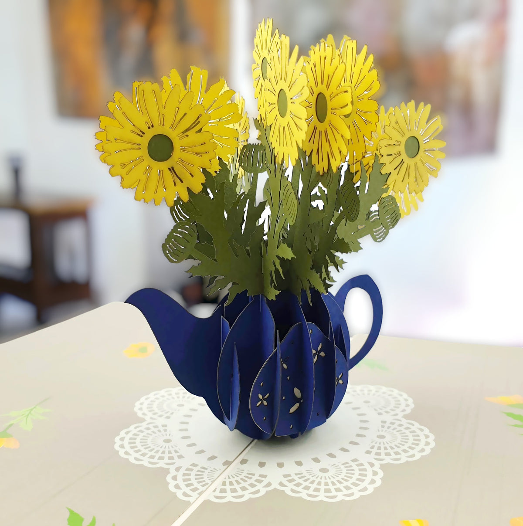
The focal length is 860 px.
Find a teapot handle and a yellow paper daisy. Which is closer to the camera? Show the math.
Teapot handle: at (376, 312), depth ≈ 34.8 cm
Yellow paper daisy: at (326, 108), depth ≈ 29.5 cm
Depths: 29.5 < 34.8
Closer: yellow paper daisy
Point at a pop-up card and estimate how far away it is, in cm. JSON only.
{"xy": [279, 231], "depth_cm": 29.1}
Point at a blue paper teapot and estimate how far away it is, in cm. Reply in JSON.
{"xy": [263, 355], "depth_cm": 29.9}
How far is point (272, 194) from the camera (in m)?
0.293
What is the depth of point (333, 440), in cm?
32.3
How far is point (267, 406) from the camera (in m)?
0.299
